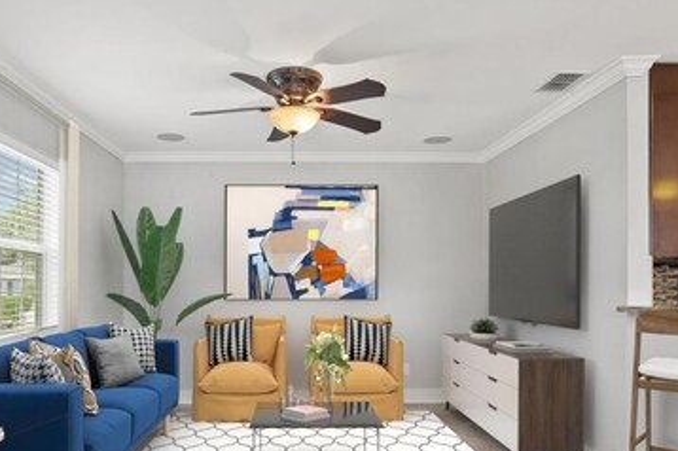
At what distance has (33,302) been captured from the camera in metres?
3.57

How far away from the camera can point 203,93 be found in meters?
3.70

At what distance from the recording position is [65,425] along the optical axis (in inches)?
81.5

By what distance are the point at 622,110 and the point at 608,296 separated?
1151 millimetres

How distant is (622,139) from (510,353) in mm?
1557

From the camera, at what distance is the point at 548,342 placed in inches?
164

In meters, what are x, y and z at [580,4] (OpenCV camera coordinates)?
(1.15, -1.04, 2.73)

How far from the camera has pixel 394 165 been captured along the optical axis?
5.43m

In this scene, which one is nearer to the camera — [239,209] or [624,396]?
[624,396]

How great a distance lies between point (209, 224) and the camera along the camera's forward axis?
17.0ft

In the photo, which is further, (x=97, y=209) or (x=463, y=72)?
(x=97, y=209)

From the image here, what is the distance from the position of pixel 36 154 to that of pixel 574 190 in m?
3.80

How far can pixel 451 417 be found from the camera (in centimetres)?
456

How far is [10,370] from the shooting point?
244 cm

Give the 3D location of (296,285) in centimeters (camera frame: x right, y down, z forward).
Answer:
(-45, 63, 514)

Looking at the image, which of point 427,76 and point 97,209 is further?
point 97,209

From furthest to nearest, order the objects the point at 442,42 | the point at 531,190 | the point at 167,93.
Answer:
the point at 531,190 → the point at 167,93 → the point at 442,42

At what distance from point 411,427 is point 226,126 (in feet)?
9.75

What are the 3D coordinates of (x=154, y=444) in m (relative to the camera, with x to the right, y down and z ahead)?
(-1.39, 1.64, 3.57)

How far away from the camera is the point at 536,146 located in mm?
4498

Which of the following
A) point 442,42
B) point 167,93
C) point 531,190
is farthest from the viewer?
point 531,190

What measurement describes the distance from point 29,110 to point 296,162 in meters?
2.44

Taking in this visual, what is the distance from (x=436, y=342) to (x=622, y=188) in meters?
2.49
